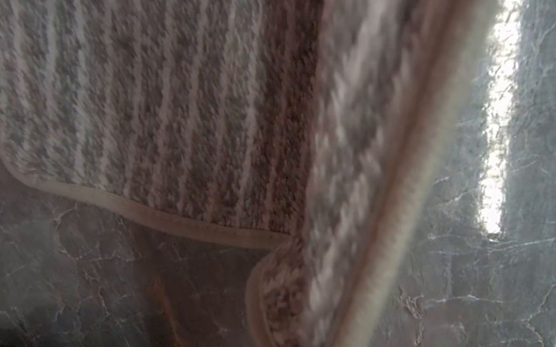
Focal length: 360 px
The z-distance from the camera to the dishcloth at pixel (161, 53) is 150 mm.
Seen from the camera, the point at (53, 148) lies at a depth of 174 mm.
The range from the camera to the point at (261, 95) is 144 mm.
